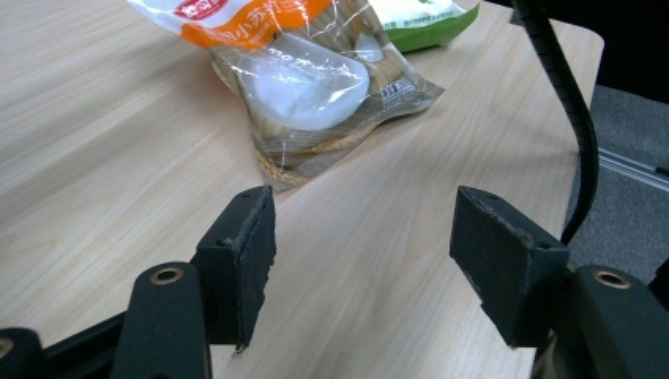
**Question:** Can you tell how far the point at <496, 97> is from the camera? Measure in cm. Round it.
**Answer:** Its depth is about 28 cm.

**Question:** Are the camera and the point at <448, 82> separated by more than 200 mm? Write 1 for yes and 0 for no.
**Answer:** 1

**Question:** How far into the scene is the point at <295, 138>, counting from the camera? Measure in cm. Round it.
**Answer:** About 22 cm.

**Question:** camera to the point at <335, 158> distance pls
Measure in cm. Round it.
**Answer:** The depth is 23 cm.

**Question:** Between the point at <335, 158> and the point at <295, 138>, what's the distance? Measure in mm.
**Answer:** Roughly 30 mm in a straight line.

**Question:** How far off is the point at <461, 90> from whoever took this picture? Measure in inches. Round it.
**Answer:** Roughly 11 in.

